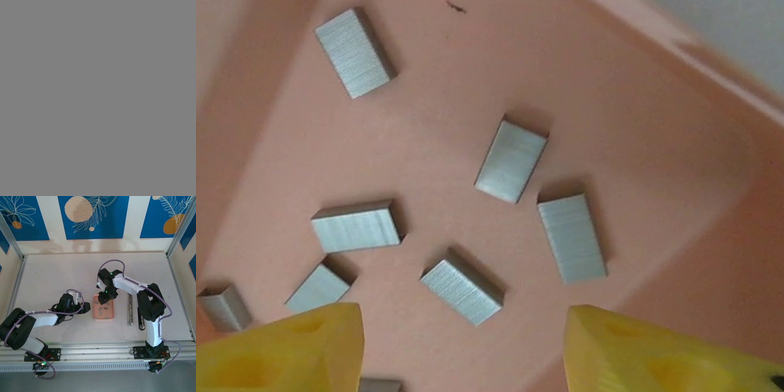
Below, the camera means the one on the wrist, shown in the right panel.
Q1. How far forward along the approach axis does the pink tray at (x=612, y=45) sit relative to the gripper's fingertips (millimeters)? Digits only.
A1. 35

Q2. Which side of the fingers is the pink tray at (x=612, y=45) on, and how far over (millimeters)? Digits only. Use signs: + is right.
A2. 33

